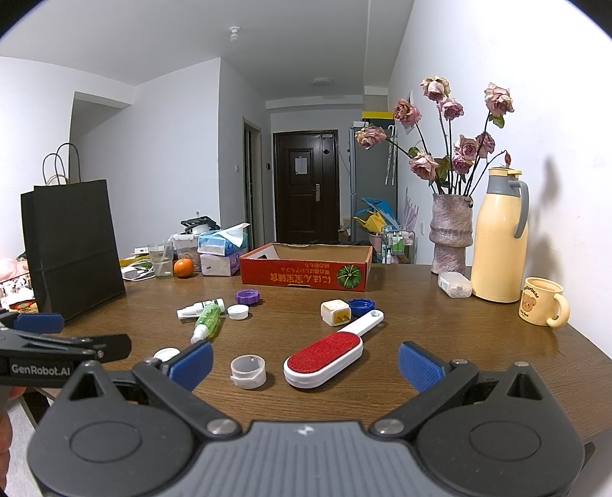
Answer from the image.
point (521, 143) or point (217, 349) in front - point (217, 349)
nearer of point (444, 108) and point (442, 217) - point (444, 108)
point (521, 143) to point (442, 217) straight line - 39.2 cm
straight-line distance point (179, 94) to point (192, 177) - 111.2 cm
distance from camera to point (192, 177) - 292.5 cm
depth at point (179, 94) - 264.7 cm
